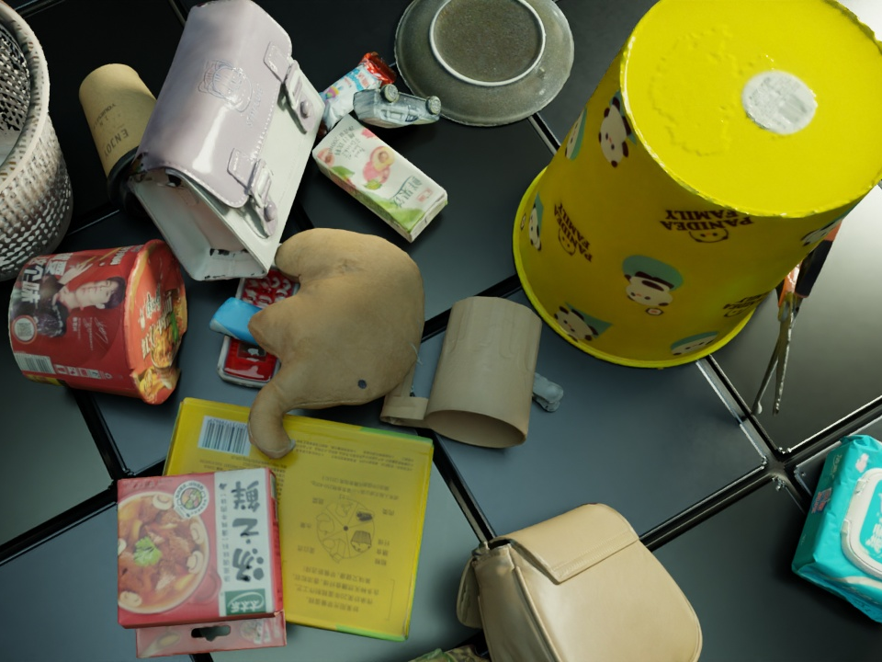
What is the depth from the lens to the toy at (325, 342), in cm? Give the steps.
Edge pixels: (294, 234), (292, 448)
True span across the line of sight ≈ 17.3 cm
Span in pixels = √((294 - 292)² + (448 - 234)²) = 214 px
Focal length ≈ 840 px
Distance from the camera = focal length × true span / span in pixels = 840 × 17.3 / 214 = 67.9 cm
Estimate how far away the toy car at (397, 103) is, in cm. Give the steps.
Edge pixels: (352, 106), (441, 106)
True span across the line of sight ≈ 8.3 cm
Span in pixels = 441 - 352 = 89 px
Distance from the camera = focal length × true span / span in pixels = 840 × 8.3 / 89 = 78.3 cm
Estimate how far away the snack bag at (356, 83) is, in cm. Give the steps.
Edge pixels: (320, 130), (395, 74)
True span across the line of sight ≈ 9.1 cm
Span in pixels = √((395 - 320)² + (130 - 74)²) = 94 px
Distance from the camera = focal length × true span / span in pixels = 840 × 9.1 / 94 = 81.3 cm
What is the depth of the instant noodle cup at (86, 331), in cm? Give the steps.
Edge pixels: (8, 321), (187, 321)
True span across the line of sight ≈ 15.0 cm
Span in pixels = 187 - 8 = 179 px
Distance from the camera = focal length × true span / span in pixels = 840 × 15.0 / 179 = 70.4 cm
